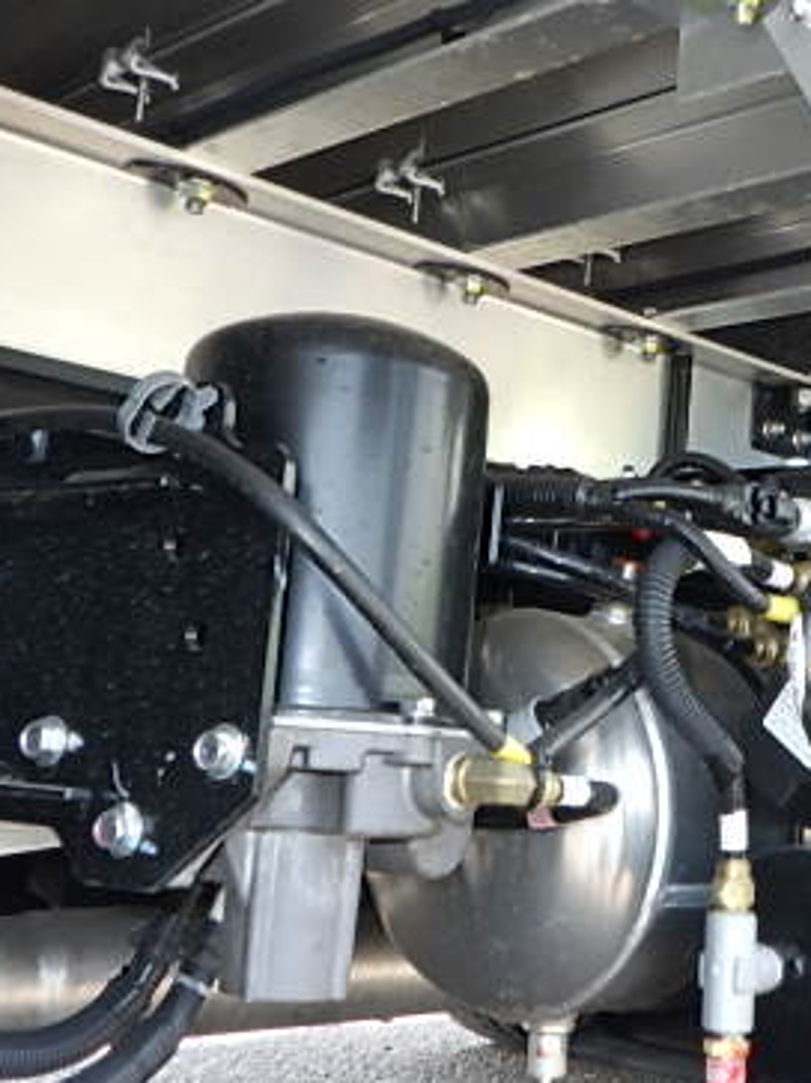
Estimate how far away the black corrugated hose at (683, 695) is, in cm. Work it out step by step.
Edges: (655, 545), (726, 812)
True span: about 16.7 cm
Apparent span = sqrt((726 - 655)^2 + (812 - 545)^2) = 276 px
Focal length: about 1540 px
Distance = focal length * true span / apparent span = 1540 * 16.7 / 276 = 93.2 cm
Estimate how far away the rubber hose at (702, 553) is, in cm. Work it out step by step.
Edges: (631, 504), (769, 596)
True span: about 10.1 cm
Apparent span = sqrt((769 - 631)^2 + (596 - 504)^2) = 166 px
Distance = focal length * true span / apparent span = 1540 * 10.1 / 166 = 93.7 cm
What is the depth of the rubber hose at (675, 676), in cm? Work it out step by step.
Edges: (658, 543), (730, 810)
True span: about 16.7 cm
Apparent span = sqrt((730 - 658)^2 + (810 - 543)^2) = 277 px
Distance = focal length * true span / apparent span = 1540 * 16.7 / 277 = 92.8 cm
